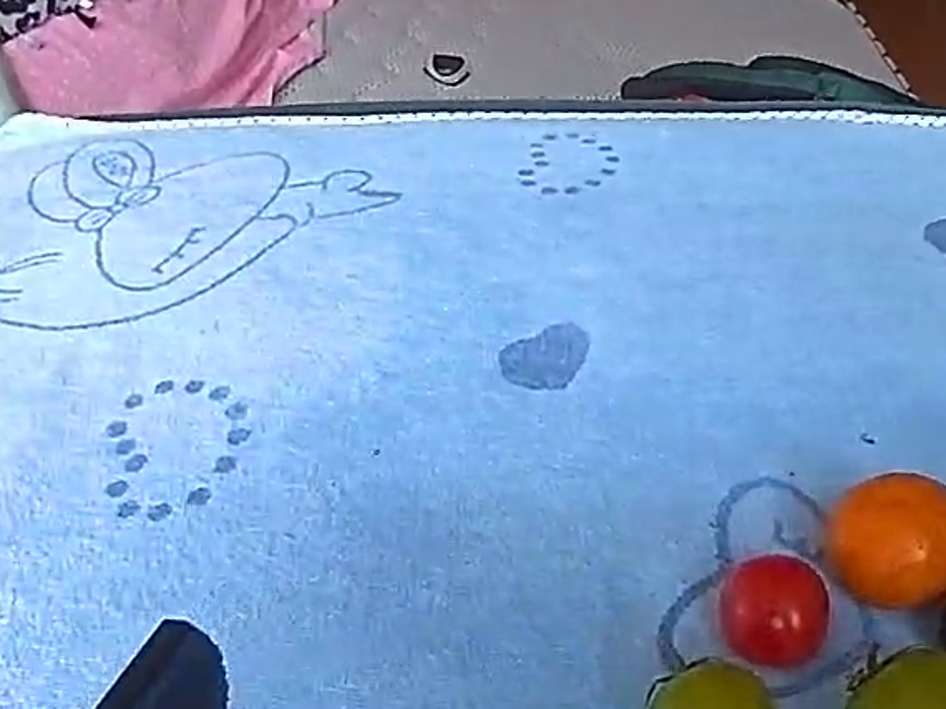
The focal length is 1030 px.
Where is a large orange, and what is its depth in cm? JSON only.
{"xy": [898, 538], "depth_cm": 25.4}
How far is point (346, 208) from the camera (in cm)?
43.5
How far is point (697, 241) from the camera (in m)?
0.430
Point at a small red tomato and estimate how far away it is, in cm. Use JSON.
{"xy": [769, 598], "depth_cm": 24.3}
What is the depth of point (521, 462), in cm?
31.1
